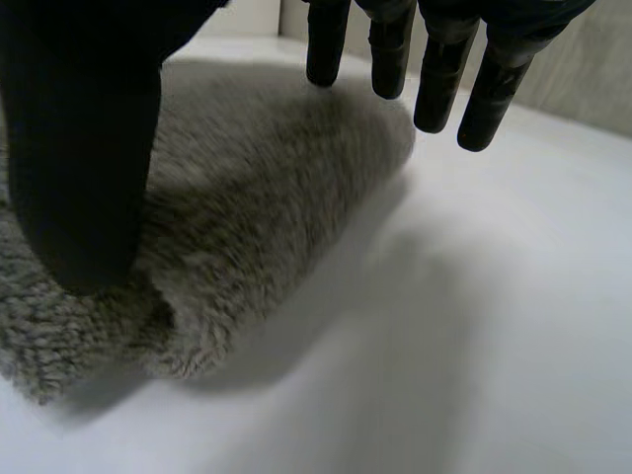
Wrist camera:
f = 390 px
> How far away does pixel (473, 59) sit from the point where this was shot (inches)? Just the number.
24.2
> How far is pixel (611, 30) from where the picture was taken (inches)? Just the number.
19.2
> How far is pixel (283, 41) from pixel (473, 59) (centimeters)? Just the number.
39.9
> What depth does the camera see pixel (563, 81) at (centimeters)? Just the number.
54.1
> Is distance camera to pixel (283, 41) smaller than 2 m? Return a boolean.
True
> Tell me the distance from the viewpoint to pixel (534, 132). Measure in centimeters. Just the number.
47.8
